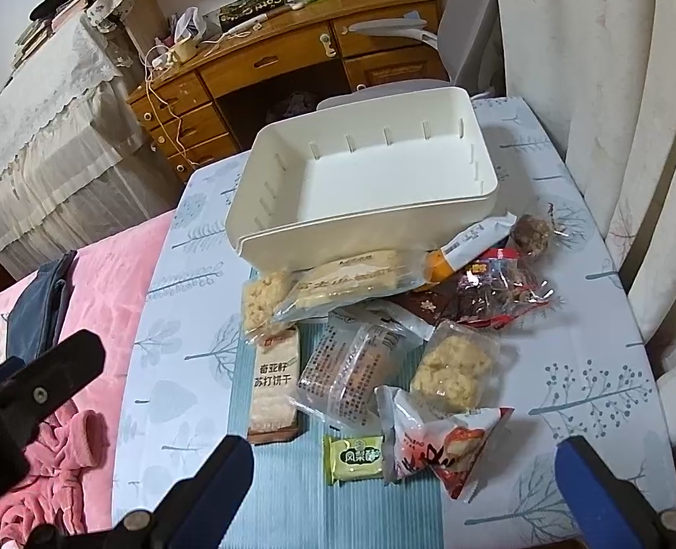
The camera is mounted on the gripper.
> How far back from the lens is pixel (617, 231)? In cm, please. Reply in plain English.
34.1 centimetres or so.
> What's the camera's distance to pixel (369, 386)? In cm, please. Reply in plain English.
Approximately 33.2 centimetres.
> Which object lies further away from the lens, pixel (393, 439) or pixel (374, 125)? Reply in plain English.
Pixel (374, 125), I'd say.
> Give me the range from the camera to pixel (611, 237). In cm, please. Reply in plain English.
36.1 centimetres, roughly.
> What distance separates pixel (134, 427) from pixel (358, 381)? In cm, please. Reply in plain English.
Looks like 33.8 centimetres.
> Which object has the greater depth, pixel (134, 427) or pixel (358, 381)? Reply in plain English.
I'd go with pixel (134, 427).
